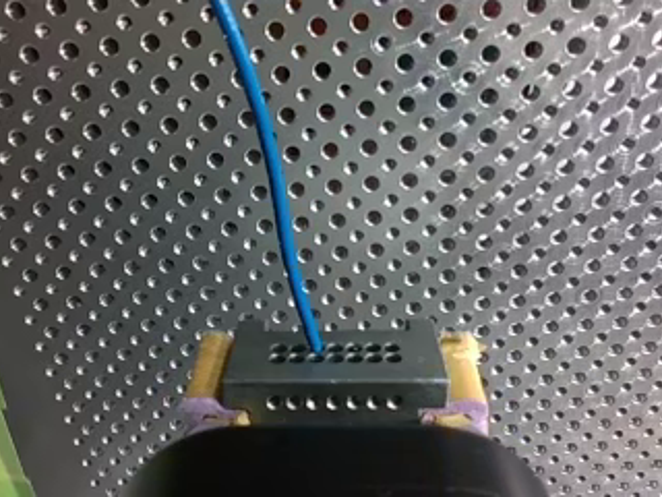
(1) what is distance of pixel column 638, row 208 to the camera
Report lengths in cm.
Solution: It's about 33.5 centimeters away.
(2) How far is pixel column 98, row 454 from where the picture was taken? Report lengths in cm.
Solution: 42.7 centimeters.
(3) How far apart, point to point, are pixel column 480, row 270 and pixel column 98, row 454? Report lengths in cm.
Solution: I'd say 28.7 centimeters.
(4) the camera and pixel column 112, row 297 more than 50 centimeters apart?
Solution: No.
